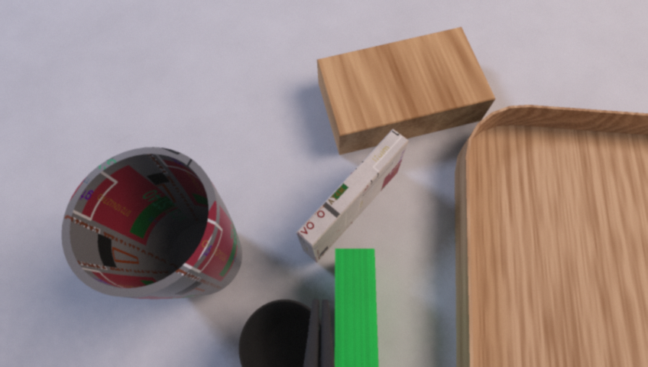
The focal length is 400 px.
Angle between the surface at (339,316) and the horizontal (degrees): 0
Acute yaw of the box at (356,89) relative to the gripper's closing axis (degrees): 15
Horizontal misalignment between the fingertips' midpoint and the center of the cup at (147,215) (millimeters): 105
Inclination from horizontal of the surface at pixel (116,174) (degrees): 88
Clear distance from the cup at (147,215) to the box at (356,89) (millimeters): 97
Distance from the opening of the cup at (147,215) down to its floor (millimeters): 100
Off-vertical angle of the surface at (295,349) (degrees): 90
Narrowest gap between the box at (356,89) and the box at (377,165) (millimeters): 15
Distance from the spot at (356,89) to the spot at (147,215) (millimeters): 174
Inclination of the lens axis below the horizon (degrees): 69
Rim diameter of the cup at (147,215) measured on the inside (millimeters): 69
